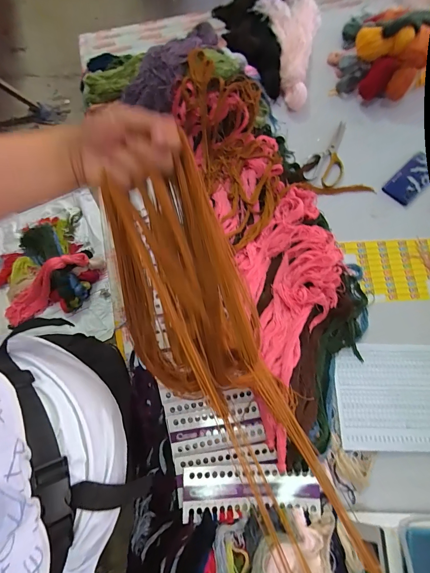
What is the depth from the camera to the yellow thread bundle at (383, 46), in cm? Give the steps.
Opposite edges: (355, 38), (414, 38)
True size across the line of sight ≈ 16.0 cm
Size in pixels = 414 - 355 = 59 px
Focal length ≈ 300 px
Distance from the camera = focal length * true size / size in pixels = 300 * 16.0 / 59 = 81.4 cm
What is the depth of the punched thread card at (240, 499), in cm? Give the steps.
Opposite edges: (182, 495), (320, 487)
True size across the line of sight ≈ 24.5 cm
Size in pixels = sqrt((320 - 182)^2 + (495 - 487)^2) = 138 px
Distance from the camera = focal length * true size / size in pixels = 300 * 24.5 / 138 = 53.3 cm
